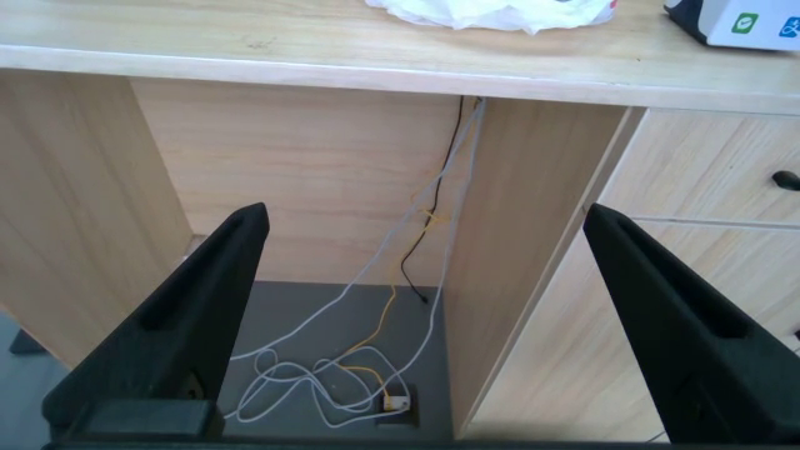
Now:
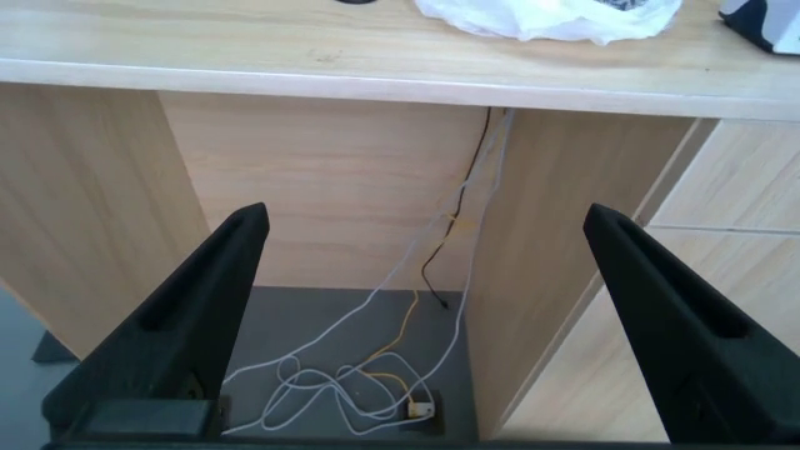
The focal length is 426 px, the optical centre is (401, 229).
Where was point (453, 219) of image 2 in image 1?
[429, 215]
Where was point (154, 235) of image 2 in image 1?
[125, 226]
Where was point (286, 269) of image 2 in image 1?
[266, 263]
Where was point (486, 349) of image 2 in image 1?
[460, 343]
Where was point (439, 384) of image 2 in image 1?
[415, 378]
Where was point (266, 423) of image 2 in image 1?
[241, 415]
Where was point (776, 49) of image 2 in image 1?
[710, 41]
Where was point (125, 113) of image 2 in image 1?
[94, 102]
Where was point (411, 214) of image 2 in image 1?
[388, 208]
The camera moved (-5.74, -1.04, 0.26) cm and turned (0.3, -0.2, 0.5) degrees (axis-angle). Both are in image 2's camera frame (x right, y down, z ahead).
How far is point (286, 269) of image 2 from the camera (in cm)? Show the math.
Same point in image 1: (266, 263)
Lens distortion: small
Without the rotation = (266, 263) rotated by (-0.3, 0.2, -0.5) degrees = (268, 266)
Shift in x = 268 - 286 = -18 px
Pixels from centre = 268 - 401 = -133 px
Depth = (focal length * move right - pixels from centre * move ahead) / shift = (426 * (-5.74) - (-133) * 0.26) / (-18) = (-2445.24 - (-34.58)) / (-18) = -2410.66 / (-18) = 133.9 cm
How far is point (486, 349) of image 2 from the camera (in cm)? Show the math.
Same point in image 1: (460, 343)
Lens distortion: small
Without the rotation = (460, 343) rotated by (-0.3, 0.2, -0.5) degrees = (463, 345)
Shift in x = 463 - 486 = -23 px
Pixels from centre = 463 - 401 = 62 px
Depth = (focal length * move right - pixels from centre * move ahead) / shift = (426 * (-5.74) - 62 * 0.26) / (-23) = (-2445.24 - 16.12) / (-23) = -2461.36 / (-23) = 107.0 cm
